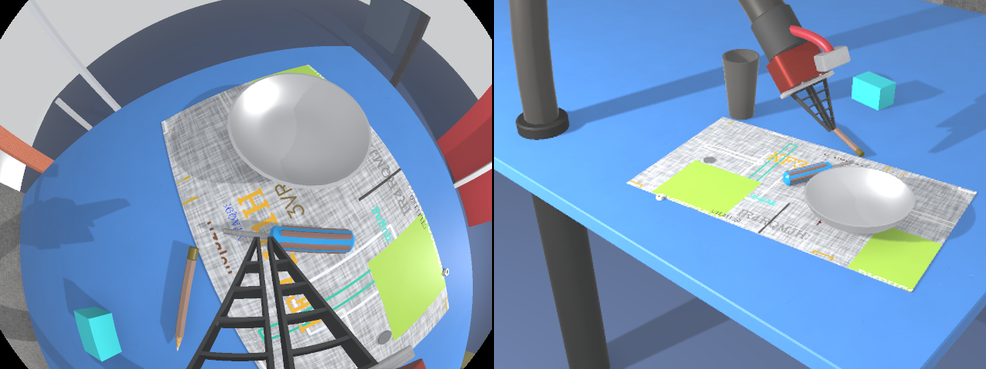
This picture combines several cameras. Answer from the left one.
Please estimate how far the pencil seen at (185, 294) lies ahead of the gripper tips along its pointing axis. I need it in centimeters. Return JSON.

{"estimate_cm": 1.5}

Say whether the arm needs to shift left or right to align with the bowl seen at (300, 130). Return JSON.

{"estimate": "right"}

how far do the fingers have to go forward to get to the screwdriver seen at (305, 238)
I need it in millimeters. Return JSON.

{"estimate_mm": 34}

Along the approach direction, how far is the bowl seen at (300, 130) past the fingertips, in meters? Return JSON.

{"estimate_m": 0.130}

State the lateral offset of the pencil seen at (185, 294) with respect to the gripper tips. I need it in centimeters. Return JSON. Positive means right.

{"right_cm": -6.9}

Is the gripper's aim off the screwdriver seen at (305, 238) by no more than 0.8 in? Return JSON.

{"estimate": false}

